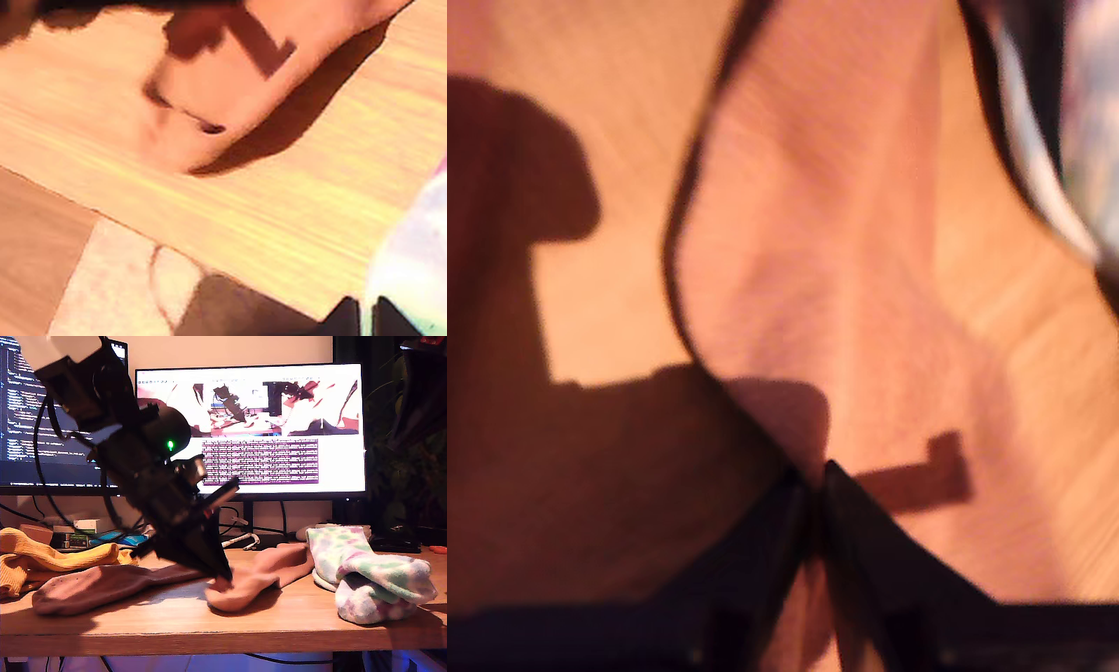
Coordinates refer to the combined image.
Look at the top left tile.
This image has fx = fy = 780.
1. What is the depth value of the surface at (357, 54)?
12.2 inches.
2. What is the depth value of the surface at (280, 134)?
12.5 inches.
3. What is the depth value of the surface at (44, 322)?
50.5 inches.
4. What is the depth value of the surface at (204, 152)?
12.9 inches.
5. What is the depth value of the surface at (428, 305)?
8.6 inches.
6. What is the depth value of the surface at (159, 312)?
47.0 inches.
